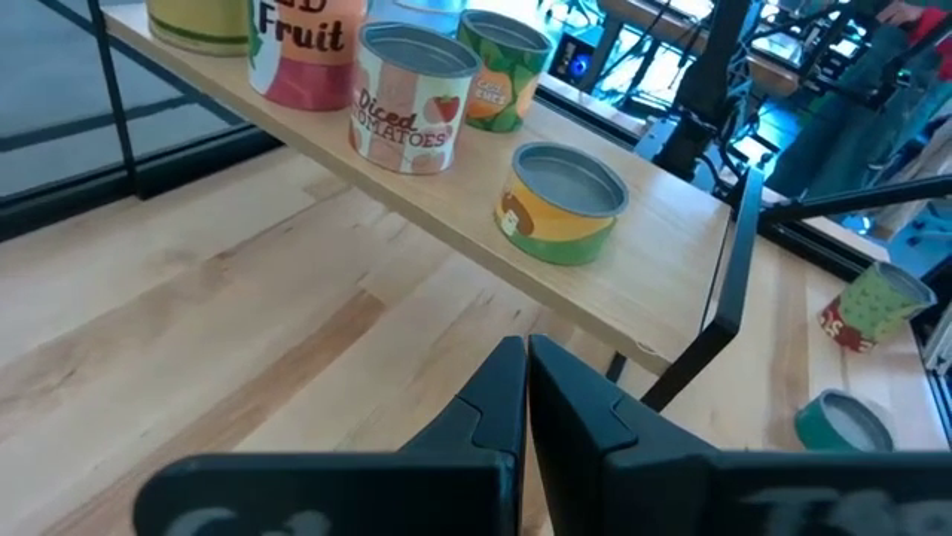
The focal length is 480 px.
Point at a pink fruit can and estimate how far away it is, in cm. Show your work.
Position in the image: (414, 73)
Edge pixels: (354, 83), (463, 115)
Size in pixels = √((463 − 354)² + (115 − 83)²) = 114 px
True size ≈ 5.7 cm
Depth = focal length × true size ÷ size in pixels = 480 × 5.7 ÷ 114 = 24.0 cm
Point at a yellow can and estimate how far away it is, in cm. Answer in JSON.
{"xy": [200, 24], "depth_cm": 28.3}
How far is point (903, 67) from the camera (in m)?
1.59
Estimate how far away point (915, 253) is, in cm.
293.4
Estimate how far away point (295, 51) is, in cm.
25.9
